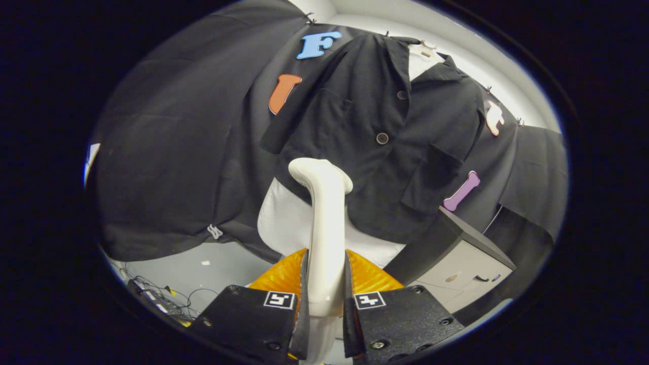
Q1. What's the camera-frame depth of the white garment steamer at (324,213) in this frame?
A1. The distance from the camera to the white garment steamer at (324,213) comes out to 135 millimeters.

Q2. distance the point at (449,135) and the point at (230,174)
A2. The estimated distance from the point at (230,174) to the point at (449,135) is 998 millimeters.

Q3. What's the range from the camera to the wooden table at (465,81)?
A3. This image doesn't seem to have a wooden table in it.

